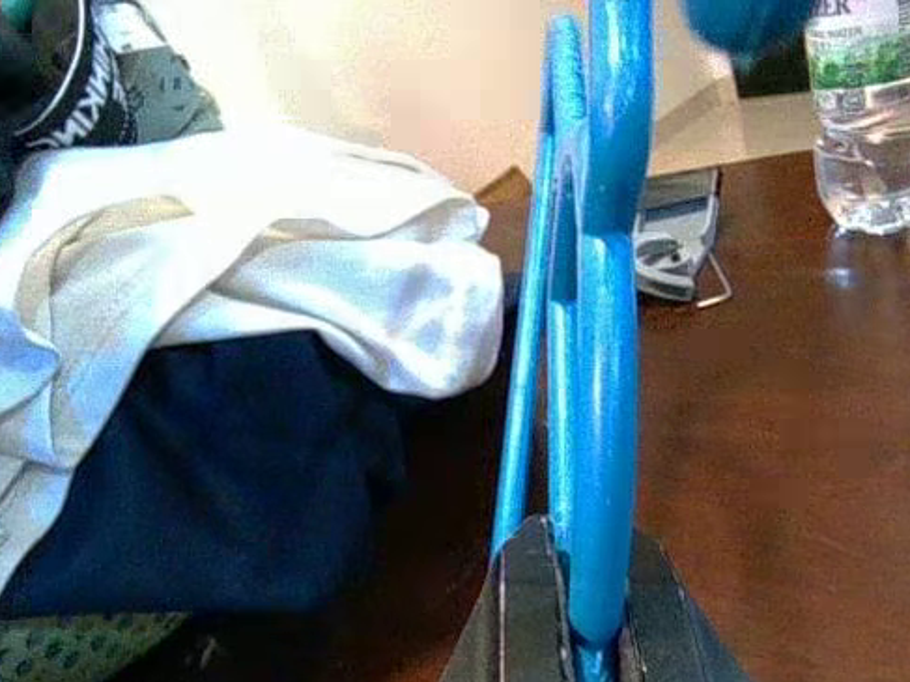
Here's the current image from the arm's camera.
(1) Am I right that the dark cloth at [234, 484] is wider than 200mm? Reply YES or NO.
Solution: NO
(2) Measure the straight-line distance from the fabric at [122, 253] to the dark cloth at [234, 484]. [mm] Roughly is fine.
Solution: 73
